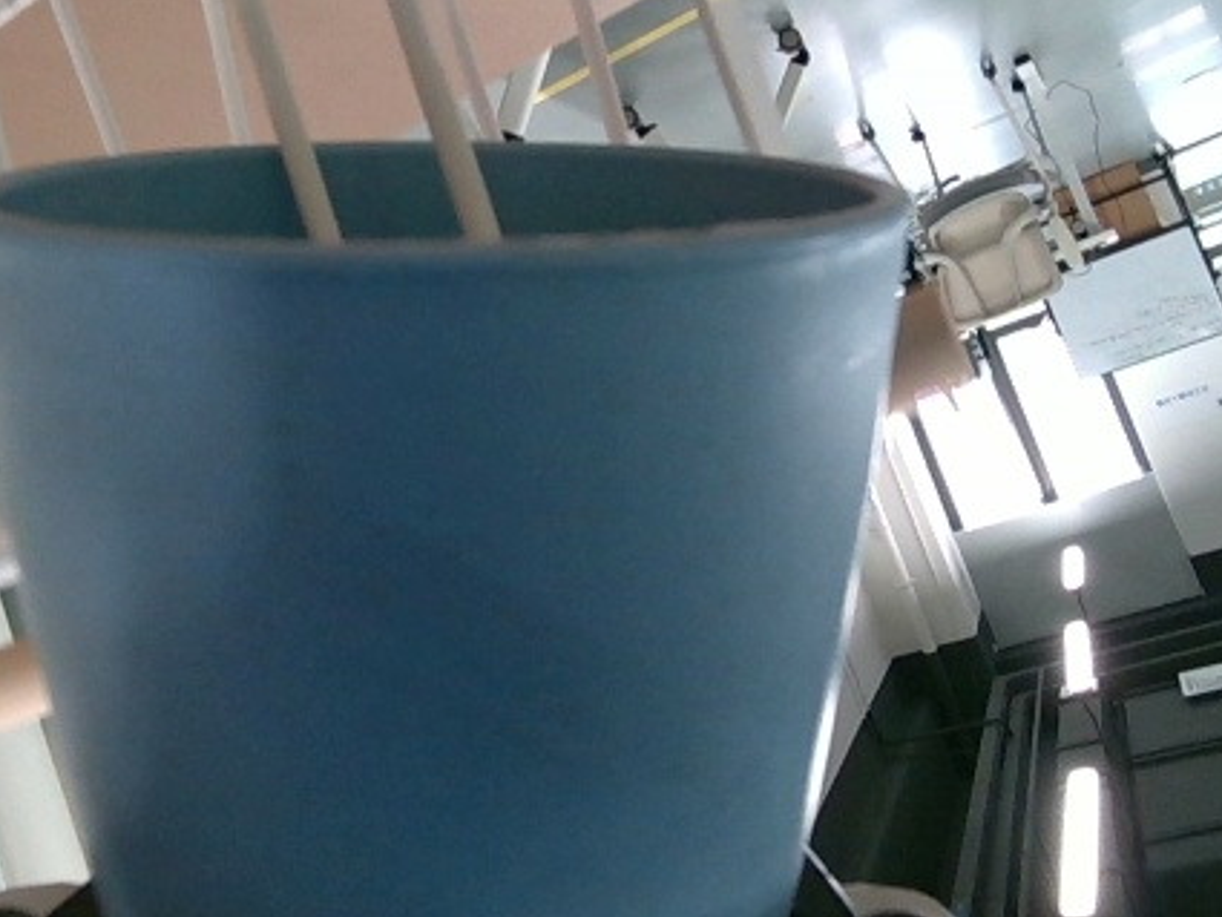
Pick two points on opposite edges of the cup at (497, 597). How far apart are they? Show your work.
True size ~ 5.9 cm
Edges: (30, 597), (846, 597)
Size in the image = 846 - 30 = 816 px
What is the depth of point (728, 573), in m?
0.073
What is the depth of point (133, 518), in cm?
7.0
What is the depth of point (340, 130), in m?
0.455
